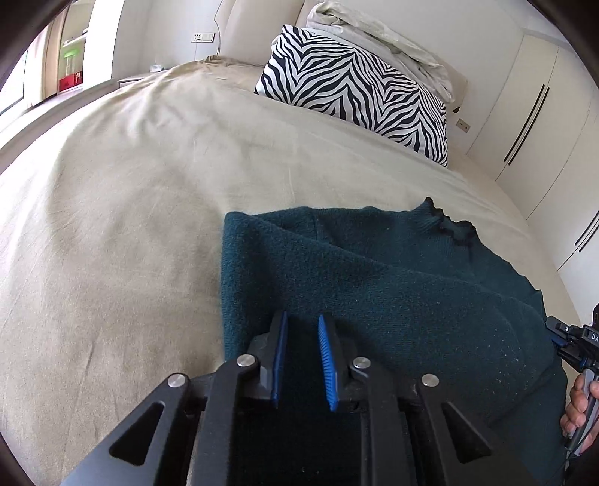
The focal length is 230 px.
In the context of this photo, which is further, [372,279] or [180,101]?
[180,101]

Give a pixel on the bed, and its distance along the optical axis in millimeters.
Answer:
(131,187), 143 millimeters

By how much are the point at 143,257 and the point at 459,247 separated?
0.955 feet

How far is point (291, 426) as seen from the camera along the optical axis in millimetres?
85

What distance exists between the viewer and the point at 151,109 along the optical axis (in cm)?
25.7

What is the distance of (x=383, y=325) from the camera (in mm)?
127

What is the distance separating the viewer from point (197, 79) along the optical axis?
460mm

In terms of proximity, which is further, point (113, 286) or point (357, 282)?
point (357, 282)

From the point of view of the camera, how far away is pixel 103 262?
9.8 cm

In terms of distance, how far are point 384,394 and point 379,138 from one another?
54.0cm

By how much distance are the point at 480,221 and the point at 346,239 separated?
37.4 centimetres

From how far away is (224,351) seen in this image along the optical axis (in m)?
0.095

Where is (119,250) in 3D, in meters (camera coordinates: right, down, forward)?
(-0.109, -0.005, 0.107)

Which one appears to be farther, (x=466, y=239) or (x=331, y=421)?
(x=466, y=239)

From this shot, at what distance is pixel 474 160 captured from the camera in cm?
166.7

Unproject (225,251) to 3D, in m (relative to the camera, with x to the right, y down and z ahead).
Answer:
(-0.043, -0.005, 0.128)

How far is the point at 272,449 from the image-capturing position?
75 mm

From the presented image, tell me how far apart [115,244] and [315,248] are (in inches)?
5.15
